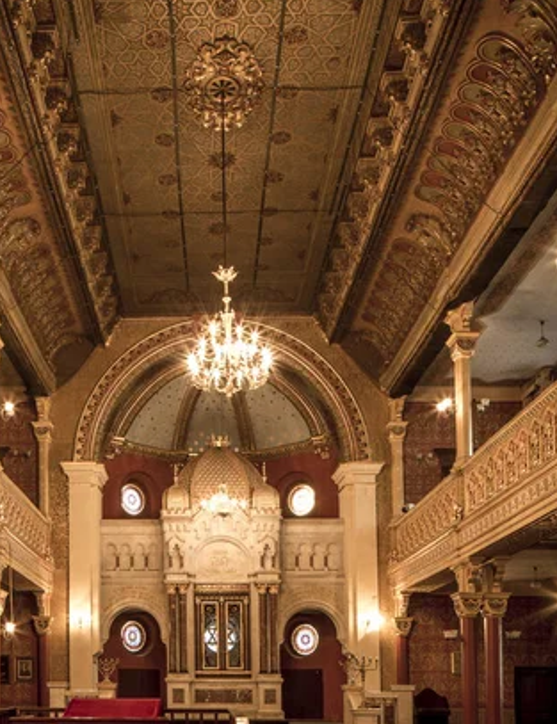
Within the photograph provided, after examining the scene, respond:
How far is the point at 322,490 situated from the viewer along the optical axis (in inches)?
1079

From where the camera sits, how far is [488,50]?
42.8ft

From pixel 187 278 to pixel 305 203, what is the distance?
13.5 ft

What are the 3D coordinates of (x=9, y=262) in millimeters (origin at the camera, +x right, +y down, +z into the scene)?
(-3862, -1432, 18278)

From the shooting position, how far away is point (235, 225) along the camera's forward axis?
68.6 feet

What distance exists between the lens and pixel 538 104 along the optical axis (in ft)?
42.7

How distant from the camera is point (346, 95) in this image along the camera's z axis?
53.2 ft

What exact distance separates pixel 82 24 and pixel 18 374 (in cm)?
977

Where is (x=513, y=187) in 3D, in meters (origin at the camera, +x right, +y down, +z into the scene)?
(2.59, -1.92, 14.25)

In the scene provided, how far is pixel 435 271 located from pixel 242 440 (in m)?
10.4

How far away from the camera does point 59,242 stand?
735 inches

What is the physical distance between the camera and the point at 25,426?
974 inches

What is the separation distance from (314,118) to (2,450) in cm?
1074

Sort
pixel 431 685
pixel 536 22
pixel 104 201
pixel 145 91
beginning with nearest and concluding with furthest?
pixel 536 22
pixel 145 91
pixel 104 201
pixel 431 685

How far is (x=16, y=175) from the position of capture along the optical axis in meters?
16.0

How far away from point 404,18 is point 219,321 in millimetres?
5079

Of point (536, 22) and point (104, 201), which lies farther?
point (104, 201)

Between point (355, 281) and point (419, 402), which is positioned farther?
point (419, 402)

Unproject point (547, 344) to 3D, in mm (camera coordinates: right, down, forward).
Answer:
(4415, -287, 21153)

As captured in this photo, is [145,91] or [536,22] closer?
[536,22]

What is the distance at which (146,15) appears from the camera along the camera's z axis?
1435 cm

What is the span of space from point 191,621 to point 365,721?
642 cm

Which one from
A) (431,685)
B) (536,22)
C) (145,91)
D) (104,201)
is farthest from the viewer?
(431,685)
